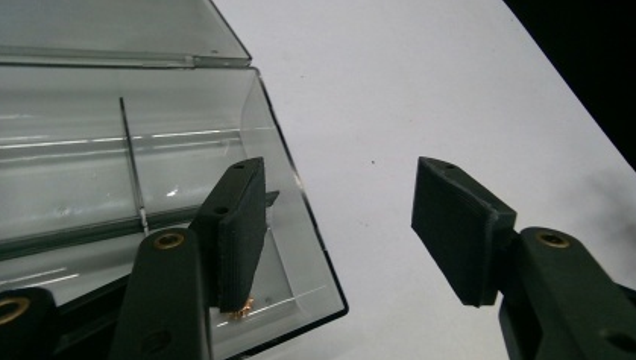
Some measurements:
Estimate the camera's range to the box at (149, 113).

17.6 cm.

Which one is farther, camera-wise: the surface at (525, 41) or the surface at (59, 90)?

The surface at (525, 41).

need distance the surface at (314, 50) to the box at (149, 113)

13.4 cm.

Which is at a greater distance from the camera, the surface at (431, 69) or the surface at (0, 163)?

The surface at (431, 69).

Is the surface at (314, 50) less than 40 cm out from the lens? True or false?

True.

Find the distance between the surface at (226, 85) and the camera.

17.4 cm.

